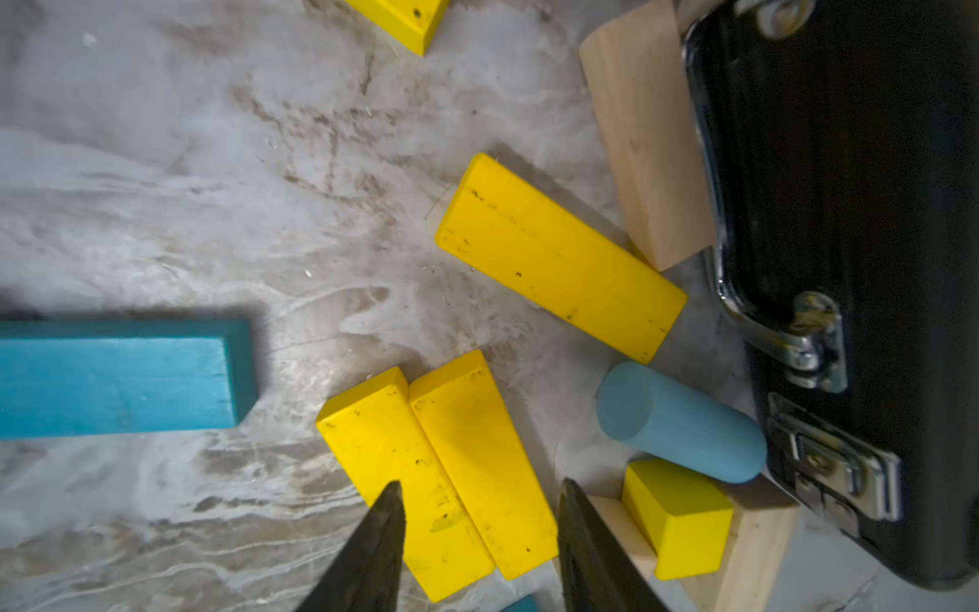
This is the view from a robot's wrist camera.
The black case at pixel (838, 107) sits 13.0 cm from the gripper's fingertips.
Compared with the jaws, the yellow cube at pixel (681, 513) is off to the right.
Horizontally, the teal bar at pixel (89, 377) is offset from the gripper to the left.
In camera coordinates, the yellow cube at pixel (681, 513) has a depth of 13.4 cm.
